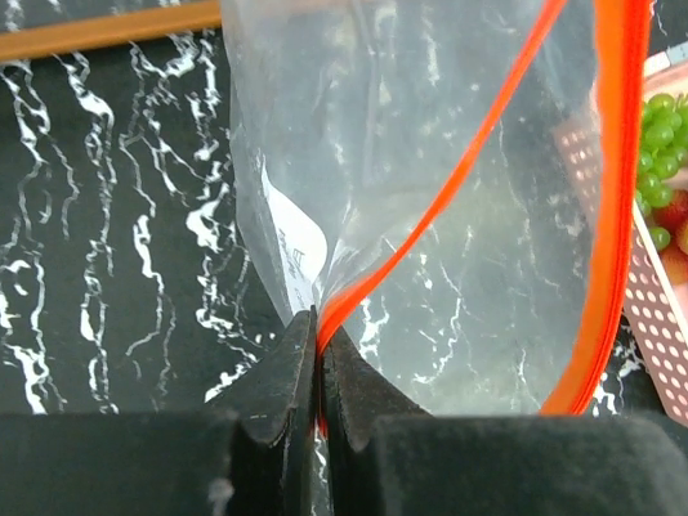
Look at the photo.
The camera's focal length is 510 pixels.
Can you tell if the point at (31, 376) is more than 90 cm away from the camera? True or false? false
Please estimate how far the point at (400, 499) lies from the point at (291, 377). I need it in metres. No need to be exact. 0.06 m
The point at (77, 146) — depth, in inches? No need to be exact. 16 in
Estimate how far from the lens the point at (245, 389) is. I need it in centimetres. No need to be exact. 9 cm
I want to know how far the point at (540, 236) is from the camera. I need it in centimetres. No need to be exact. 44 cm
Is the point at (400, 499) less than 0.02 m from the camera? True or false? false
